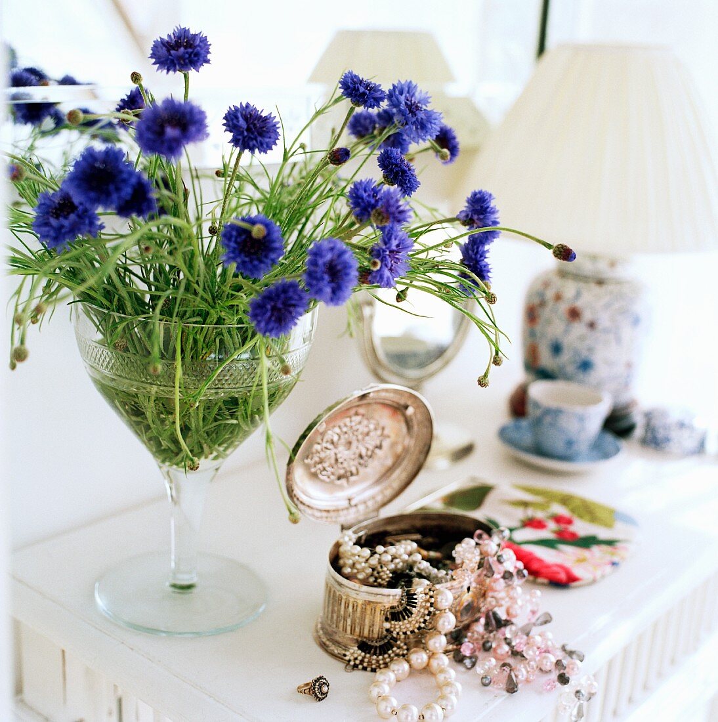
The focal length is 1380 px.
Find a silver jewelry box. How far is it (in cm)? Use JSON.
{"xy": [356, 499], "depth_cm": 93.8}
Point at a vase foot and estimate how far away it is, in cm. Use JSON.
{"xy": [180, 607], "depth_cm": 88.6}
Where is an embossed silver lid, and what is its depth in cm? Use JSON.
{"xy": [360, 454], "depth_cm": 93.2}
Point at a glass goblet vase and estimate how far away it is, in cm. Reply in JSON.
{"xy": [188, 452], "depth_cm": 76.6}
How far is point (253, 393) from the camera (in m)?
0.802
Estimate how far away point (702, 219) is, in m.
1.102
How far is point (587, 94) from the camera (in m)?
1.111
